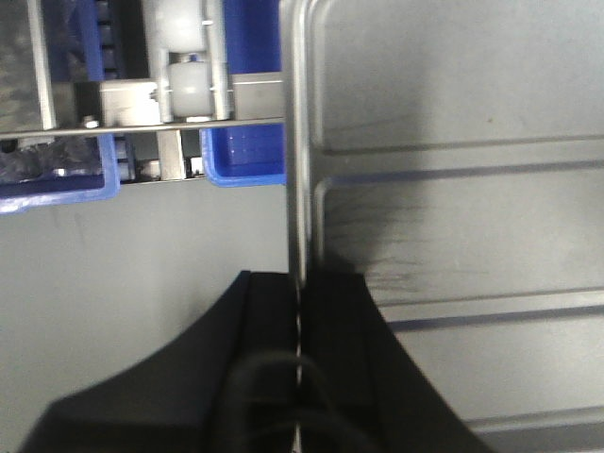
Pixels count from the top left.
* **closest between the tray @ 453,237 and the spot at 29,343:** the tray @ 453,237
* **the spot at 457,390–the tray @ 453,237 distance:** 4.8 centimeters
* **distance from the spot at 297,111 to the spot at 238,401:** 6.9 centimeters
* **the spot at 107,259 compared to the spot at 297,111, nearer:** the spot at 297,111
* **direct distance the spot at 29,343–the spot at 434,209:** 105.3 centimeters
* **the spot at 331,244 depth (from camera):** 12.3 centimeters
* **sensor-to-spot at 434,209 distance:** 12.6 centimeters
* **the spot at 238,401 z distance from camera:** 7.1 centimeters
